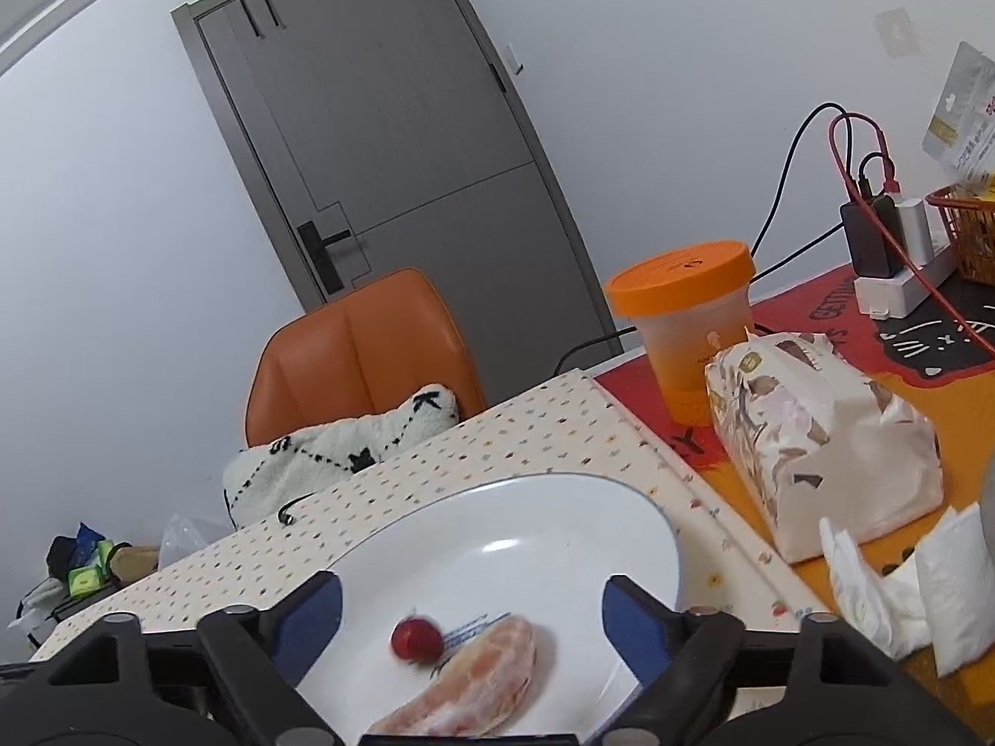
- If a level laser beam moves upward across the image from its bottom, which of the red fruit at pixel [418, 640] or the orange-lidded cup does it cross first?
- The red fruit
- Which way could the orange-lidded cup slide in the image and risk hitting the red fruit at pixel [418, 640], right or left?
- Left
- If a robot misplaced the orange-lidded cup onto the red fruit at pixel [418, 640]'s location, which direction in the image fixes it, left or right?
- Right
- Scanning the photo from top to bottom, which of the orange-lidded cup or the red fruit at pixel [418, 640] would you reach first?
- The orange-lidded cup
